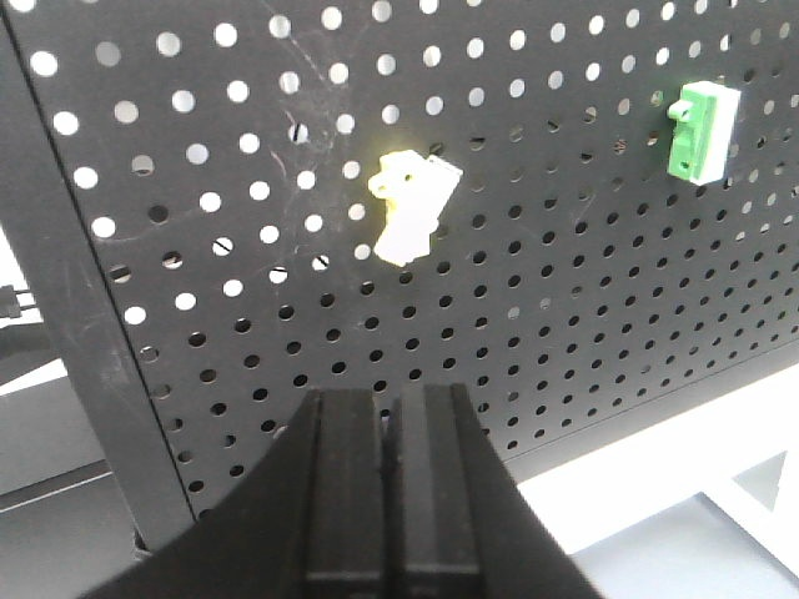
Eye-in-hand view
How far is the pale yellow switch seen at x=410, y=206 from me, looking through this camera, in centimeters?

approximately 20.5 cm

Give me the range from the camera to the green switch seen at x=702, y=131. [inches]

approximately 9.4 in

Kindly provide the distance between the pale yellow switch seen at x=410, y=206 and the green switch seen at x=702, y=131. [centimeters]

approximately 12.1 cm

